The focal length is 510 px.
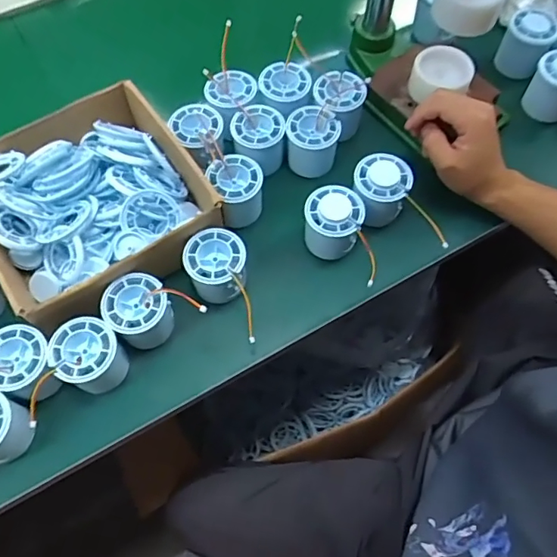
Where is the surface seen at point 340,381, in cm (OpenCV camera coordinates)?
(10.3, 17.1, 85.2)

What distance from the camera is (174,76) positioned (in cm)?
113.0

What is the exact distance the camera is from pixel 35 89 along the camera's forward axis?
724 mm

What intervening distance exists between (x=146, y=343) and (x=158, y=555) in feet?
2.65

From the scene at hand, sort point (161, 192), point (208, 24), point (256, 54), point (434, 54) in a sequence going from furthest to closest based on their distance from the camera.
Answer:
1. point (256, 54)
2. point (208, 24)
3. point (434, 54)
4. point (161, 192)

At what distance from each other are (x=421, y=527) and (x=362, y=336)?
1.386 feet

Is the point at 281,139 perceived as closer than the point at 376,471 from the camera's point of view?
Yes

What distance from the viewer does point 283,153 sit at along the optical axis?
1.750 ft

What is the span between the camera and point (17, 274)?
48.8 centimetres

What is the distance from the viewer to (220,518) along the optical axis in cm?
63.1

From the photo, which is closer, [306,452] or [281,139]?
[281,139]

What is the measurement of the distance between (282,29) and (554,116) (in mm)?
636

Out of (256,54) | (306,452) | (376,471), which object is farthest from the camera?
(256,54)

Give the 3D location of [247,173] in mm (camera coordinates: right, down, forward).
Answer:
(-31, -104, 508)

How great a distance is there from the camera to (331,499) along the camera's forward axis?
1.997ft

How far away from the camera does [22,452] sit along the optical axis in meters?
0.44

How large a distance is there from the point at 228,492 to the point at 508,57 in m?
0.62

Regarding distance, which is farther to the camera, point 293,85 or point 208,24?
point 208,24

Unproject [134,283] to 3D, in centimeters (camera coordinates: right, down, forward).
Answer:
(-12.6, 0.4, 44.9)

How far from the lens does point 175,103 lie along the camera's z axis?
121.3 cm

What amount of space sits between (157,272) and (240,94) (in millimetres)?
218

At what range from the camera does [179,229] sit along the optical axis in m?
0.46

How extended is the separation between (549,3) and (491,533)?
2.045 feet
